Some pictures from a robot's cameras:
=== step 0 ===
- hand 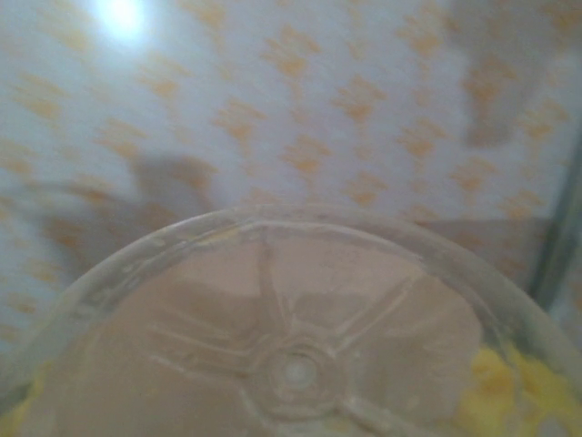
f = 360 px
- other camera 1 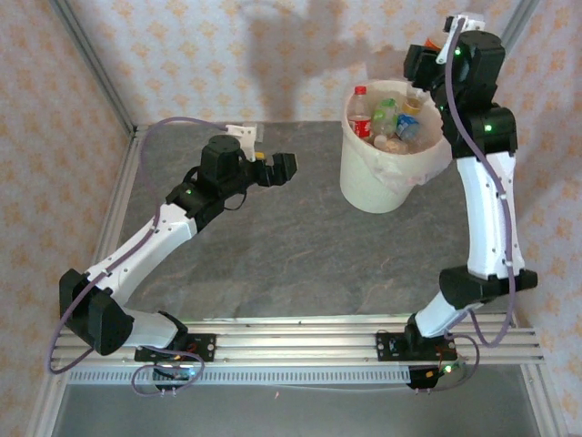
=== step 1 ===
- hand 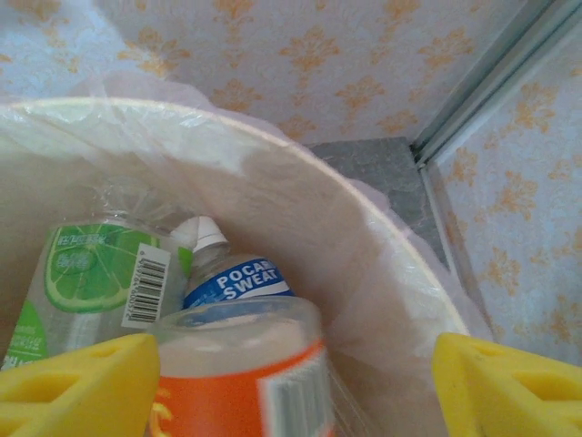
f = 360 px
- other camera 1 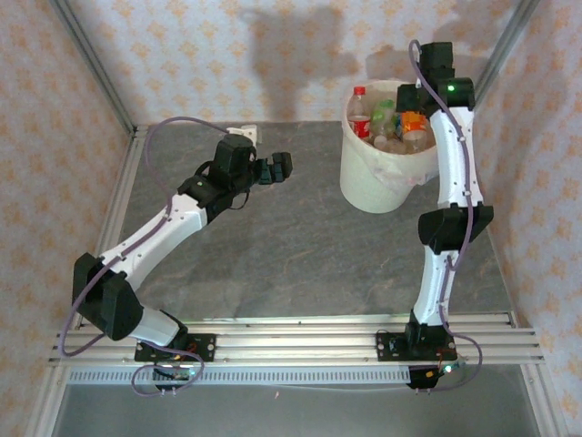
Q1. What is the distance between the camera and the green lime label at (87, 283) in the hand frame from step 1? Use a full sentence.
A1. The z-distance from the camera to the green lime label at (87, 283) in the hand frame from step 1 is 5.3 in.

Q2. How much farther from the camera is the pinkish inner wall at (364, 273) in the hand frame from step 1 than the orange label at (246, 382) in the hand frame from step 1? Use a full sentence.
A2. Seen from the camera, the pinkish inner wall at (364, 273) in the hand frame from step 1 lies further off than the orange label at (246, 382) in the hand frame from step 1 by about 1.3 in.

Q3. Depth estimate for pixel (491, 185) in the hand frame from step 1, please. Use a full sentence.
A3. In camera coordinates, pixel (491, 185) in the hand frame from step 1 has a depth of 16.8 in.

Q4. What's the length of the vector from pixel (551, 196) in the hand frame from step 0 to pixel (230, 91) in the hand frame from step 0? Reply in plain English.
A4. Straight-line distance, pixel (551, 196) in the hand frame from step 0 to pixel (230, 91) in the hand frame from step 0: 17.7 in.

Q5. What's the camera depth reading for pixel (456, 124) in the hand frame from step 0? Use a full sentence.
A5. The distance from the camera to pixel (456, 124) in the hand frame from step 0 is 16.7 in.

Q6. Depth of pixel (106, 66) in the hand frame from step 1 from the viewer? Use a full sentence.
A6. Pixel (106, 66) in the hand frame from step 1 has a depth from the camera of 12.3 in.

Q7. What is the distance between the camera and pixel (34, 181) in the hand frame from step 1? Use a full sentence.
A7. The z-distance from the camera to pixel (34, 181) in the hand frame from step 1 is 6.1 in.

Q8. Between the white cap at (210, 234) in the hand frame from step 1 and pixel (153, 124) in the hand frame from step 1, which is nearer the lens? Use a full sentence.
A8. Of the two, pixel (153, 124) in the hand frame from step 1 and the white cap at (210, 234) in the hand frame from step 1, the one nearest the camera is pixel (153, 124) in the hand frame from step 1.

